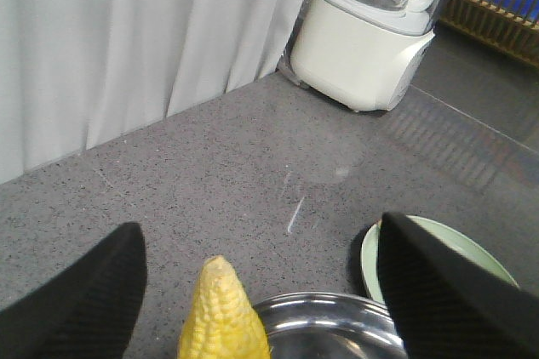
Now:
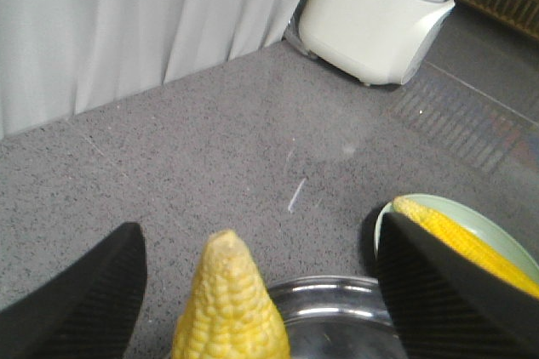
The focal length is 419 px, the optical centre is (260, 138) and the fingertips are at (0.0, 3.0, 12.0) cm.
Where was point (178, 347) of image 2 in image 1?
[182, 348]
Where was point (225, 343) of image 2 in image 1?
[217, 342]
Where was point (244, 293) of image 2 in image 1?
[231, 303]
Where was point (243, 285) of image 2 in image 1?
[230, 297]
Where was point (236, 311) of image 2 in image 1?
[225, 318]
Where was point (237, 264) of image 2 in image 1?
[226, 281]
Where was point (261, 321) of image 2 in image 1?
[245, 326]
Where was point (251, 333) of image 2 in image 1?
[237, 335]
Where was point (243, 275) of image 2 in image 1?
[230, 290]
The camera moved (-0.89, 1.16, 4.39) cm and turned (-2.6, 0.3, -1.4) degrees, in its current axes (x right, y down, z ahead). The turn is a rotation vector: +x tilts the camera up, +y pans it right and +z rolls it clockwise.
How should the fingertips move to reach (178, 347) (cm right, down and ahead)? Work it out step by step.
In image 1: (182, 348)
Lens distortion: small
Corrected for the turn = (182, 348) rotated by (2.6, -0.3, 1.4) degrees = (177, 323)
Disparity in y = 323 - 347 = -24 px
Pixels from centre = 323 - 138 = 185 px
Depth = (focal length * move down - pixels from centre * move ahead) / disparity = (419 * 1.16 - 185 * 4.39) / (-24) = (486.04 - 812.15) / (-24) = -326.11 / (-24) = 13.6 cm
Right of the camera = (x - centre x) * depth / focal length = (178 - 260) * 13.6 / 419 = -2.7 cm
Down from the camera = (y - centre y) * depth / focal length = (347 - 138) * 13.6 / 419 = 6.8 cm
From the fingertips = (right, down, depth) - fingertips = (-2.7, 6.8, 13.6) - (0.0, 3.0, 12.0) = (-2.7, 3.8, 1.6) cm
Would closing now pinch that exact spot? no
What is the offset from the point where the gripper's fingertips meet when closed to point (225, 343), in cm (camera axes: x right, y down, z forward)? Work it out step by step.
In image 1: (217, 342)
Lens distortion: small
Corrected for the turn = (217, 342) rotated by (2.6, -0.3, 1.4) degrees = (211, 318)
Disparity in y = 318 - 343 = -25 px
Pixels from centre = 318 - 138 = 180 px
Depth = (focal length * move down - pixels from centre * move ahead) / disparity = (419 * 1.16 - 180 * 4.39) / (-25) = (486.04 - 790.2) / (-25) = -304.16 / (-25) = 12.2 cm
Right of the camera = (x - centre x) * depth / focal length = (225 - 260) * 12.2 / 419 = -1.0 cm
Down from the camera = (y - centre y) * depth / focal length = (343 - 138) * 12.2 / 419 = 6.0 cm
From the fingertips = (right, down, depth) - fingertips = (-1.0, 6.0, 12.2) - (0.0, 3.0, 12.0) = (-1.0, 3.0, 0.2) cm
Would closing now pinch that exact spot? no
